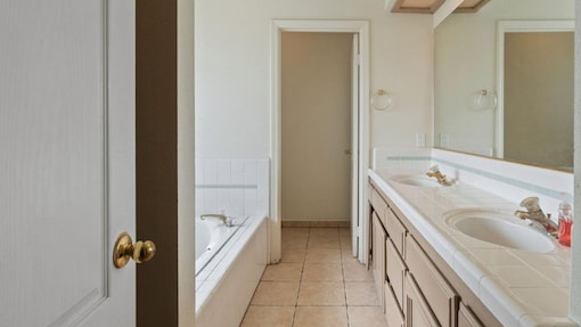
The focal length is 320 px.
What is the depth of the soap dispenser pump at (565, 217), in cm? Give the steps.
Opposite edges: (565, 193), (564, 246)
Real size ≈ 17.2 cm
Size in pixels = √((565 − 564)² + (246 − 193)²) = 53 px
Depth = focal length × real size / size in pixels = 320 × 17.2 / 53 = 103.8 cm
